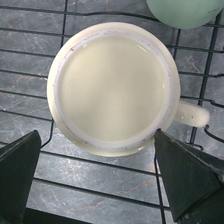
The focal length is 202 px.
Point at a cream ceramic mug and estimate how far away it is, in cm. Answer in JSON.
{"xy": [115, 88], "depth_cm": 14.7}
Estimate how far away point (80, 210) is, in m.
0.297
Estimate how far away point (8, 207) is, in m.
0.098
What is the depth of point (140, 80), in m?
0.145
